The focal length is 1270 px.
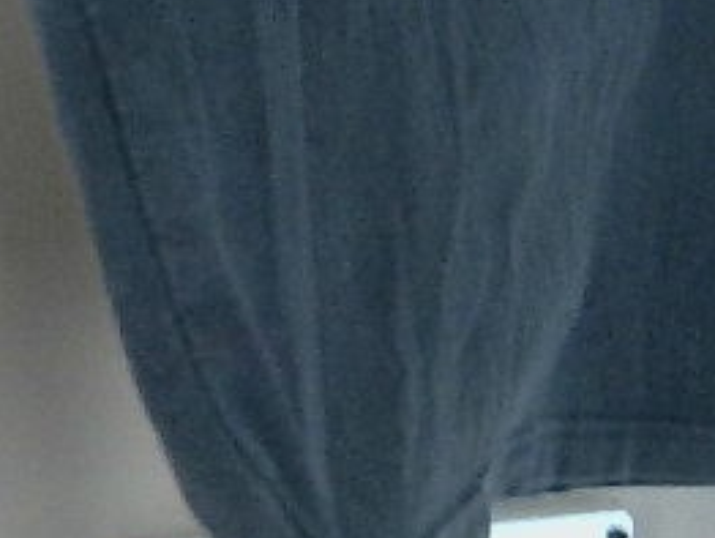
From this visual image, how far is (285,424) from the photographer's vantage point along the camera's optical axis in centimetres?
29.4

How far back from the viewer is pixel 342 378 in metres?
0.313

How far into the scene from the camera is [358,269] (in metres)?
0.334

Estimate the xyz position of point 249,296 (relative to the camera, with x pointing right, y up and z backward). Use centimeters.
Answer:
(-2.6, -0.7, -30.7)

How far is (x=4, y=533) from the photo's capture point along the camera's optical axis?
1.181 ft

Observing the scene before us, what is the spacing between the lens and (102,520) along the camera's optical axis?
372 millimetres

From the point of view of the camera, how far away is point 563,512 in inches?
16.86

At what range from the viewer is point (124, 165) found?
30.6cm

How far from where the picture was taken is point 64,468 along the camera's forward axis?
1.197 feet

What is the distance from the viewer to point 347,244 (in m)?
0.336
